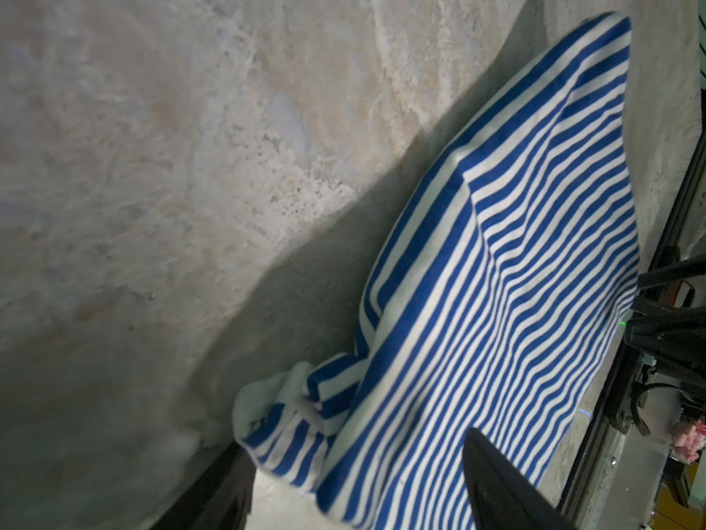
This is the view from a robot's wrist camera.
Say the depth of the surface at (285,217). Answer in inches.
Around 3.7 inches.

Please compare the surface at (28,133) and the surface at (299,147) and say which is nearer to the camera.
The surface at (28,133).

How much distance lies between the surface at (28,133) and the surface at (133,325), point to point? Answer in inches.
Around 1.7 inches.

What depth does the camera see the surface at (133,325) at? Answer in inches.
Around 3.0 inches.

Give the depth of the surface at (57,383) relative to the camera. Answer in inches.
Around 2.7 inches.

